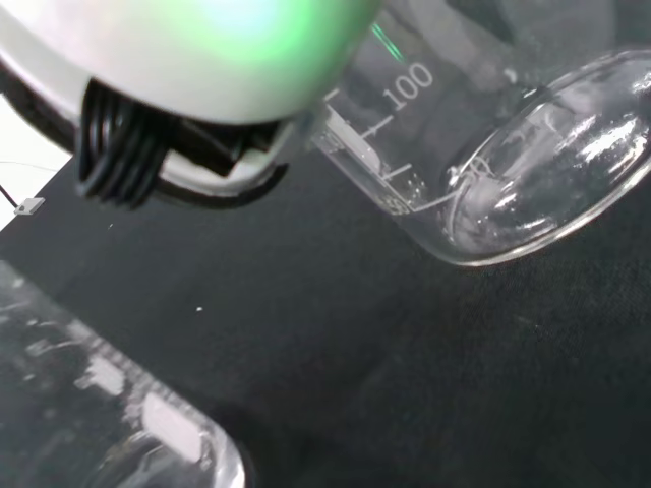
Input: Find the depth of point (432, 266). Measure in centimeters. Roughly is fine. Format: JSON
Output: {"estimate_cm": 19}
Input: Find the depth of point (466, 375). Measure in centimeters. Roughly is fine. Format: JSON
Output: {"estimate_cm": 16}
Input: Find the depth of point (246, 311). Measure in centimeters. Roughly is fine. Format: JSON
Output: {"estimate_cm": 23}
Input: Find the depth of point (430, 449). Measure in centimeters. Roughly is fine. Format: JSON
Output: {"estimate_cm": 15}
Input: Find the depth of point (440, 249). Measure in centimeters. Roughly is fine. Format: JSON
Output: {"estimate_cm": 19}
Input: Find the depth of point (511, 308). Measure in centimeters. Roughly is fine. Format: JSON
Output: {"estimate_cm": 16}
